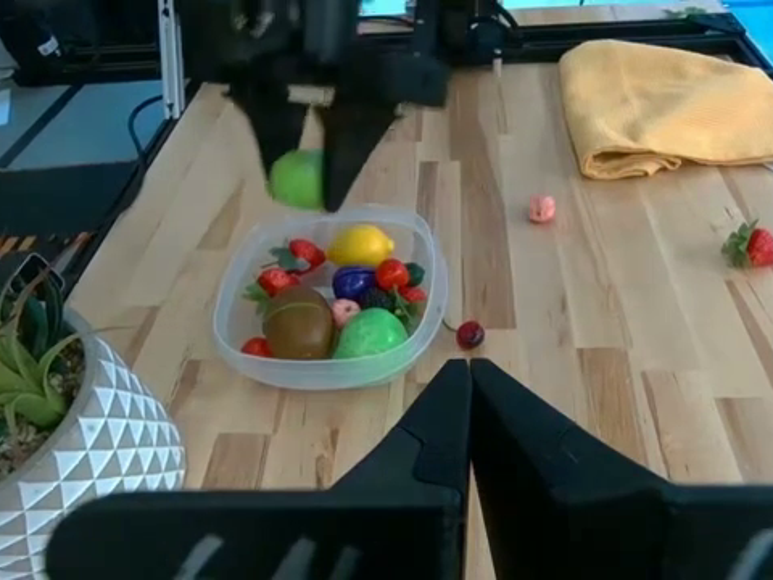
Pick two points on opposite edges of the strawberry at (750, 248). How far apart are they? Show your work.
True span ≈ 3.7 cm
Edges: (750, 223), (750, 266)
Span in the image = 266 - 223 = 43 px
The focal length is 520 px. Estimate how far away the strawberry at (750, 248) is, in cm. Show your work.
Distance = focal length · true span / span in the image = 520 · 3.7 / 43 = 44.7 cm
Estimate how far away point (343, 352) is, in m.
0.373
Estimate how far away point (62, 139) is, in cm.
64.7
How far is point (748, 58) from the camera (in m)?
0.652
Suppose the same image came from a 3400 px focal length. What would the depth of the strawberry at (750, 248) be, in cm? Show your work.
Distance = focal length · true span / span in the image = 3400 · 3.7 / 43 = 292.6 cm
